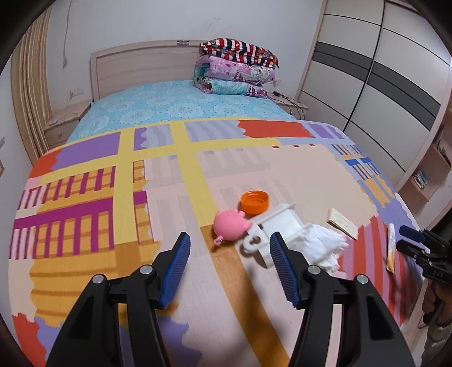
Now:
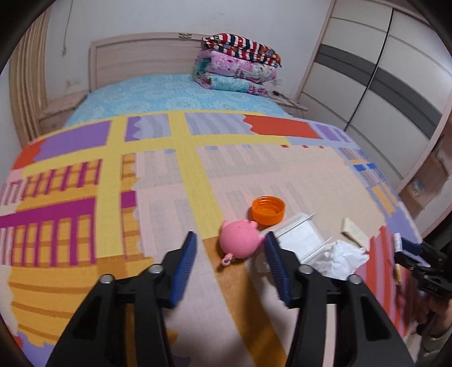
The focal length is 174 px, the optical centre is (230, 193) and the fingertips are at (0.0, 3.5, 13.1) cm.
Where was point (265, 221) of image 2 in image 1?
[251, 210]
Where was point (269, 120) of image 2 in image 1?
[262, 124]
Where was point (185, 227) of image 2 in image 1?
[186, 218]
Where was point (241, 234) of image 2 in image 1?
[230, 221]
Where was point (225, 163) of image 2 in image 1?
[220, 165]
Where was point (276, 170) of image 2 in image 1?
[266, 168]
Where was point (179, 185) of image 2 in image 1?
[181, 185]
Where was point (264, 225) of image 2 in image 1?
[251, 214]
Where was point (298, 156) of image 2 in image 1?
[288, 155]
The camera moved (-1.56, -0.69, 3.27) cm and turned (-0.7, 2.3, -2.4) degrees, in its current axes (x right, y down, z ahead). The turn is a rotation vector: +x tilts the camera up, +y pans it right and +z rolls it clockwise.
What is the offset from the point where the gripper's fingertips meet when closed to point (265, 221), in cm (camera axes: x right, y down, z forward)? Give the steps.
In image 1: (251, 210)
Lens distortion: small
Without the rotation = (251, 210) rotated by (0.7, -2.3, 2.4) degrees = (243, 209)
Disparity in x = 243 − 265 = -22 px
Pixels from centre = 243 − 230 = 13 px
Depth = (focal length × move right − pixels from centre × move ahead) / disparity = (174 × (-1.56) − 13 × 3.27) / (-22) = (-271.44 − 42.51) / (-22) = -313.95 / (-22) = 14.3 cm
Right of the camera = (x − centre x) × depth / focal length = (265 − 230) × 14.3 / 174 = 2.9 cm
Down from the camera = (y − centre y) × depth / focal length = (221 − 193) × 14.3 / 174 = 2.3 cm
From the fingertips = (right, down, depth) − fingertips = (2.9, 2.3, 14.3) − (0.0, 3.5, 13.1) = (2.9, -1.2, 1.2) cm
Would closing now pinch that exact spot? maybe
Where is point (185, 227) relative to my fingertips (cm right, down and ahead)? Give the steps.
In image 1: (186, 218)
Lens distortion: small
Without the rotation = (186, 218) rotated by (0.7, -2.3, 2.4) degrees = (178, 214)
Disparity in y = 214 − 227 = -13 px
Pixels from centre = 214 − 193 = 21 px
Depth = (focal length × move down − pixels from centre × move ahead) / disparity = (174 × (-0.69) − 21 × 3.27) / (-13) = (-120.06 − 68.67) / (-13) = -188.73 / (-13) = 14.5 cm
Right of the camera ≈ -3.9 cm
Down from the camera ≈ 3.0 cm
From the fingertips = (right, down, depth) − fingertips = (-3.9, 3.0, 14.5) − (0.0, 3.5, 13.1) = (-3.9, -0.5, 1.4) cm
Would closing now pinch that exact spot? no
